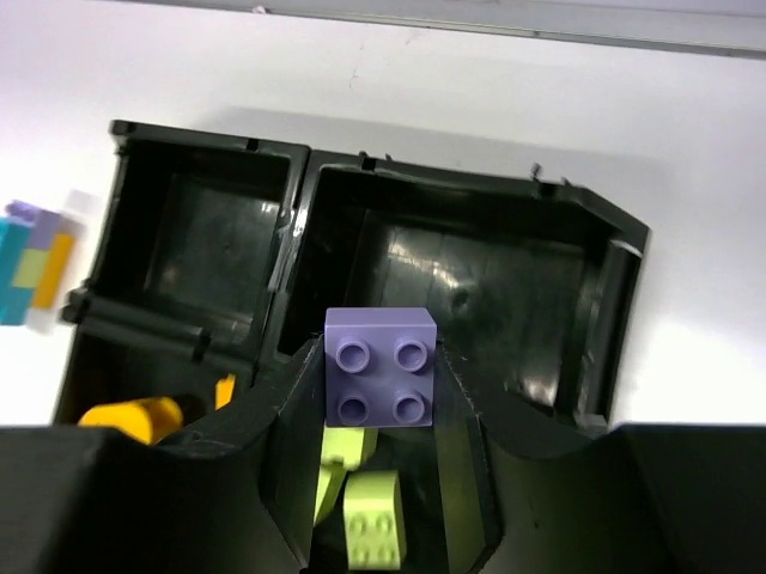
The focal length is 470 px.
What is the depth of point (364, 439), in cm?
27.2
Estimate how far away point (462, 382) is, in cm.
10.5
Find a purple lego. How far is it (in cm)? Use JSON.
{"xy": [378, 347], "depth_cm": 13.2}
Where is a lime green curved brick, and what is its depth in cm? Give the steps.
Position in the image: (376, 543)
Opposite edges: (345, 524), (402, 519)
Size in the image = √((402 - 345)² + (524 - 519)²) = 57 px
True size ≈ 3.4 cm
Depth = focal length · true size / size in the image = 470 · 3.4 / 57 = 28.0 cm
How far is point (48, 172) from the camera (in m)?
0.41
